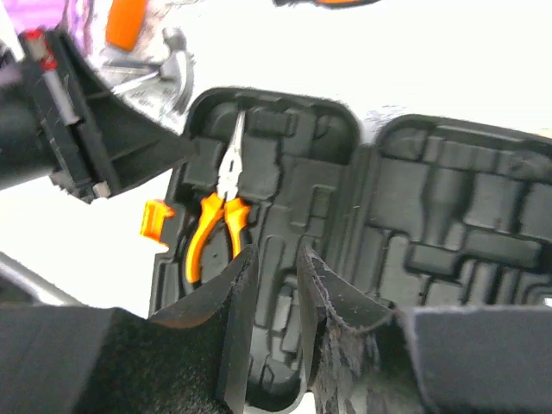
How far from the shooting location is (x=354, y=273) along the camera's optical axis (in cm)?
25.8

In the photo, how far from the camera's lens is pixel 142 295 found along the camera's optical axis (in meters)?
0.325

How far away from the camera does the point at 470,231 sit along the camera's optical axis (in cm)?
24.7

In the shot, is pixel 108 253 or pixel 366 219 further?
pixel 108 253

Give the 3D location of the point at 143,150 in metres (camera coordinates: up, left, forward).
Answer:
(0.043, 0.095, 0.237)

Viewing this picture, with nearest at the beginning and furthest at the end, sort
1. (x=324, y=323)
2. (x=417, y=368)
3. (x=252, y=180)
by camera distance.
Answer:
(x=417, y=368), (x=324, y=323), (x=252, y=180)

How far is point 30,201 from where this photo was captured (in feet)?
1.144

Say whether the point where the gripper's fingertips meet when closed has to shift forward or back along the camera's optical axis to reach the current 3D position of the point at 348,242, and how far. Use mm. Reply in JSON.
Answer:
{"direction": "forward", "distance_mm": 106}

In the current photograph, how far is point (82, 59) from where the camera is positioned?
7.96 inches

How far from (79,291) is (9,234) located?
0.103 m

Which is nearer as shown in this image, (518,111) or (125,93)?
(518,111)

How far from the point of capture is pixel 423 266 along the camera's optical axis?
25.3 cm

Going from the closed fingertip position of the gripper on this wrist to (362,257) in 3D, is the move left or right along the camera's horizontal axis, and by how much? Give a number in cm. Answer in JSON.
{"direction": "right", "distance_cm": 6.4}

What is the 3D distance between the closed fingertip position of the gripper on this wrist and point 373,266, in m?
0.133

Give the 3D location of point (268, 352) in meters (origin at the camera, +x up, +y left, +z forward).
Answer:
(-0.121, 0.009, 0.289)

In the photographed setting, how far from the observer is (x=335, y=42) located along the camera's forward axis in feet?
0.930

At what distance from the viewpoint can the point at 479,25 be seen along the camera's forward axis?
0.857 feet

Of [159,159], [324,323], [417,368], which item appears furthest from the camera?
[159,159]

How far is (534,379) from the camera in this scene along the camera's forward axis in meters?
0.029

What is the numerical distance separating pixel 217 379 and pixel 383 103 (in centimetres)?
26.4

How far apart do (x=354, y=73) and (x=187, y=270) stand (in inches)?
8.48

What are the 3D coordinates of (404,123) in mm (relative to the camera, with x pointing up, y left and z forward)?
(64, -93, 248)

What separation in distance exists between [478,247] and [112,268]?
0.323 m

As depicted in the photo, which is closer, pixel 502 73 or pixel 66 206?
pixel 502 73

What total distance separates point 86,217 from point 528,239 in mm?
382

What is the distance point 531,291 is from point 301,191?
0.177 m

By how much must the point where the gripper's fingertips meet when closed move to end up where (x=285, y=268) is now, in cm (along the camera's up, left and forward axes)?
(-2.9, -0.6, 12.9)
